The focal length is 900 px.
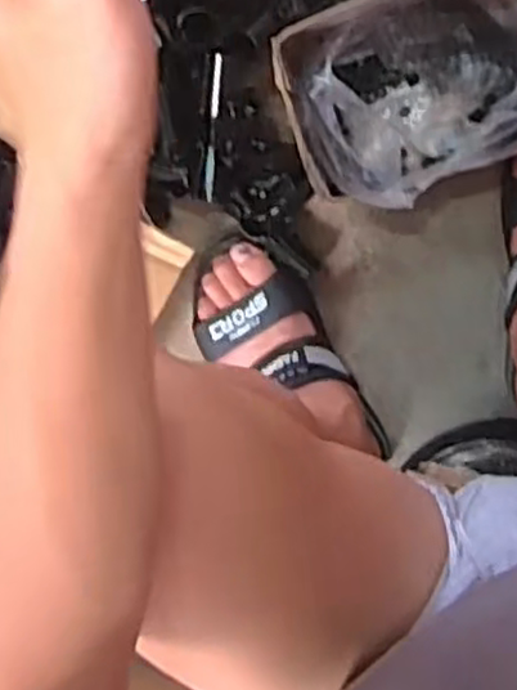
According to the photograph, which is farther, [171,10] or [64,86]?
[171,10]

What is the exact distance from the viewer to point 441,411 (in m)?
0.831

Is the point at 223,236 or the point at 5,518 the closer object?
the point at 5,518

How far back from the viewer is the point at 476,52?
2.345 ft

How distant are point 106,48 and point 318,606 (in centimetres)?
30.2

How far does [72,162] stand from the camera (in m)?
0.297

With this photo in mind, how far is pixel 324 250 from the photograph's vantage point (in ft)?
2.607

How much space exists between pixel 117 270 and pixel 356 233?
494 mm

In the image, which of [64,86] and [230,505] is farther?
[230,505]

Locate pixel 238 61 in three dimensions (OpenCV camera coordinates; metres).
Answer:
(-0.016, -0.224, 0.697)

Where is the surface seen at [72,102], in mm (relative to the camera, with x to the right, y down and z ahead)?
(-60, -78, 285)

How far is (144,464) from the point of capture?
1.201 feet

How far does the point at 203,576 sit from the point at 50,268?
7.25 inches

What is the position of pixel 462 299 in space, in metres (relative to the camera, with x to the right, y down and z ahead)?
(0.184, -0.041, 0.805)

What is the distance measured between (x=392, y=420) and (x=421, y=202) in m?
0.202

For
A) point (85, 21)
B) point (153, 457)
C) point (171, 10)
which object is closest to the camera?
point (85, 21)

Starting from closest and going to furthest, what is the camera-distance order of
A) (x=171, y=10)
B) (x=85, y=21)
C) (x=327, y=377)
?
1. (x=85, y=21)
2. (x=171, y=10)
3. (x=327, y=377)

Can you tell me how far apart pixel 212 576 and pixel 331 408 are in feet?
1.010

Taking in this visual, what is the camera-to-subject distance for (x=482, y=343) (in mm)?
811

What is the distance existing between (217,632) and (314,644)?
0.183 ft

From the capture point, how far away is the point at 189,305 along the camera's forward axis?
2.649ft

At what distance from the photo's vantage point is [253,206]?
30.74 inches

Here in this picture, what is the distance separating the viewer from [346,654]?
486 millimetres
